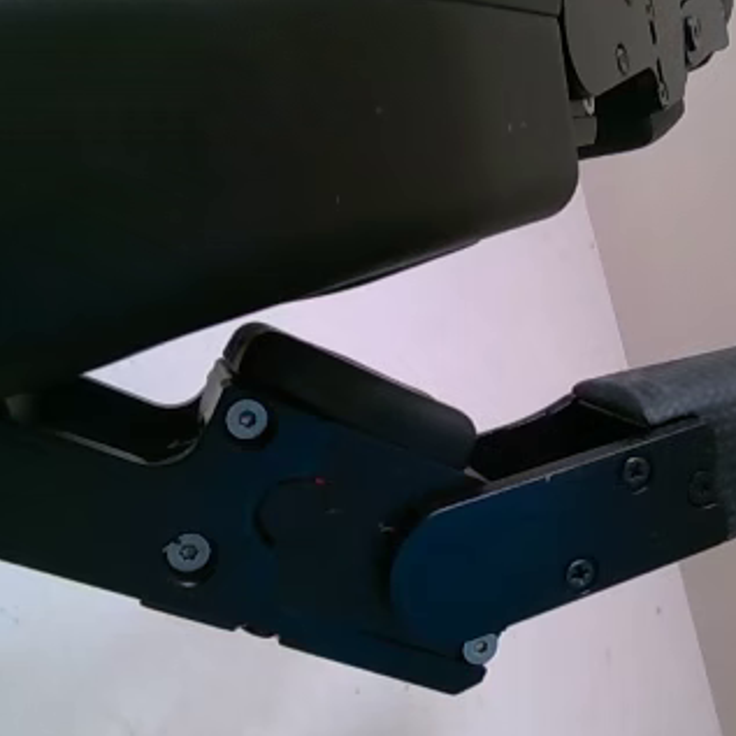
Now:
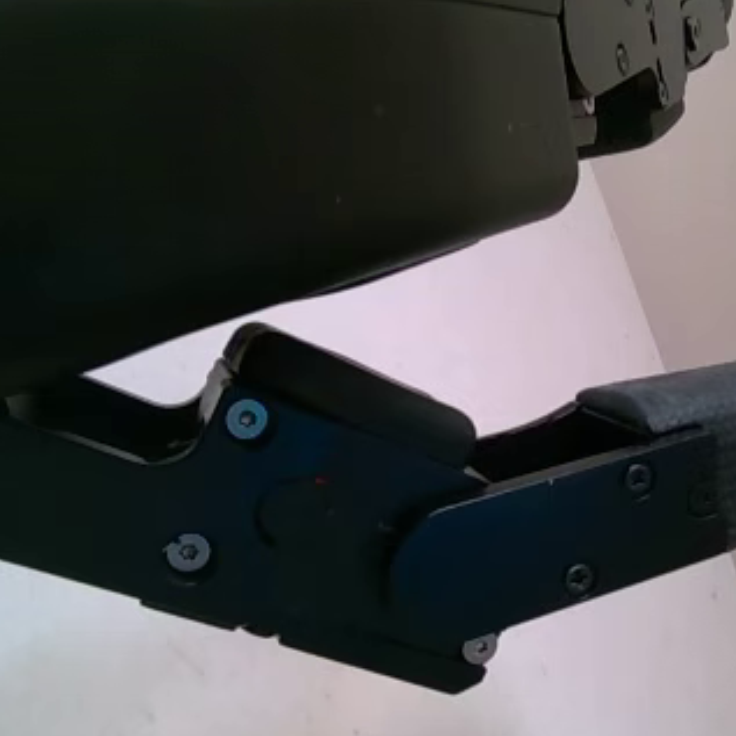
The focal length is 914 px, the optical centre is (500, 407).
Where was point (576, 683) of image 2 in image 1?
[513, 709]
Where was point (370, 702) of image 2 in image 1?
out of view
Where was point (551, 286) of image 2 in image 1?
[523, 297]
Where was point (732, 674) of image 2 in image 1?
[669, 686]
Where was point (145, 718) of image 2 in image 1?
out of view
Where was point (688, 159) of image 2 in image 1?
[674, 170]
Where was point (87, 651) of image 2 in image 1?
[11, 719]
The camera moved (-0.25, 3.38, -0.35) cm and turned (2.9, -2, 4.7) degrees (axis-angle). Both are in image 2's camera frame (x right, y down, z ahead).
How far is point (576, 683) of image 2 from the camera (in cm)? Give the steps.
In image 1: (513, 709)
Lens distortion: small
Corrected for the turn = (513, 709) rotated by (-2.9, 2, -4.7) degrees = (573, 758)
Disparity in y = 758 - 683 = 75 px
Pixels from centre = 758 - 407 = 351 px
Depth = (focal length * move down - pixels from centre * move ahead) / disparity = (914 * 3.38 - 351 * (-0.35)) / 75 = (3089.32 - (-122.85)) / 75 = 3212.17 / 75 = 42.8 cm
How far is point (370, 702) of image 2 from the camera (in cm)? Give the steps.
In image 1: out of view, so can't triangulate
Depth ≈ 29.0 cm
